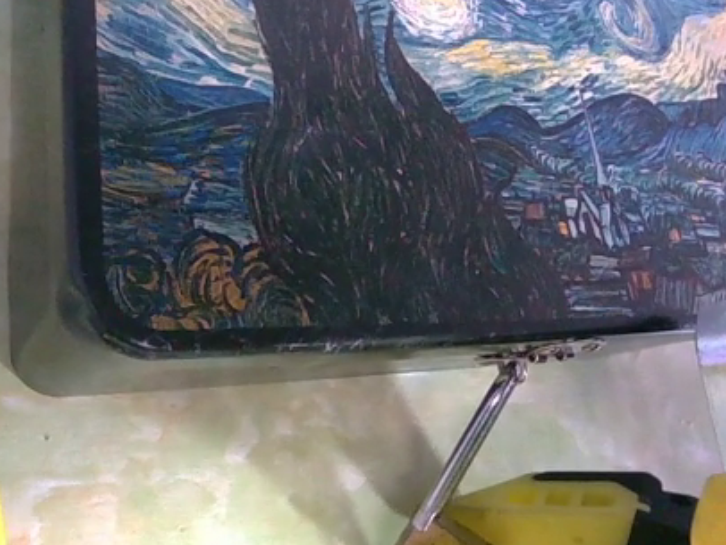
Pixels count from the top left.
hey which is further back, the surface at (421, 270) or the surface at (20, 104)
Answer in JSON.

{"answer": "surface at (20, 104)"}

What's the depth to the surface at (413, 256)? Use inches. Answer in JSON.

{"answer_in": 5.9}

Relative to the camera, is the surface at (571, 43) farther off than the surface at (149, 256)? Answer in JSON.

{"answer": true}

Tell me the distance from the viewpoint to the surface at (211, 143). Use inches. Answer in JSON.

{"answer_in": 5.1}

does the surface at (328, 43) sit further than 3 in away from the lens
Answer in JSON.

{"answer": true}

